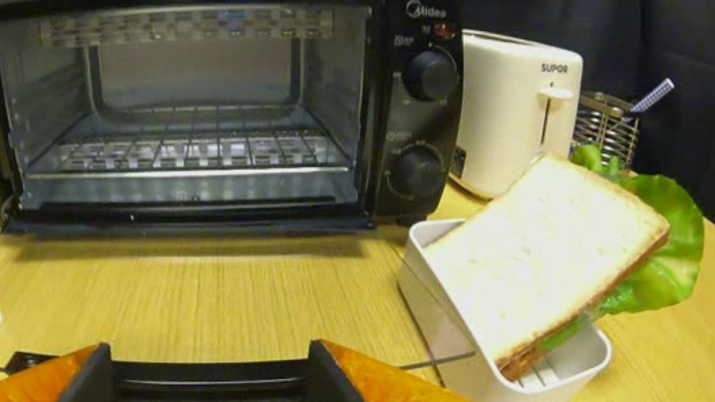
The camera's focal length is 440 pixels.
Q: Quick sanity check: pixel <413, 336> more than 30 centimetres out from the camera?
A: no
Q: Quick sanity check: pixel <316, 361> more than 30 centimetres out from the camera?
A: no
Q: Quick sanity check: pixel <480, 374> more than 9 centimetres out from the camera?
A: yes
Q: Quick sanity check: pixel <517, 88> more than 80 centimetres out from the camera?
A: no
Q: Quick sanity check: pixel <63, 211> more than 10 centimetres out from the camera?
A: yes
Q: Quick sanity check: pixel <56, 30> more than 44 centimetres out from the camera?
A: no
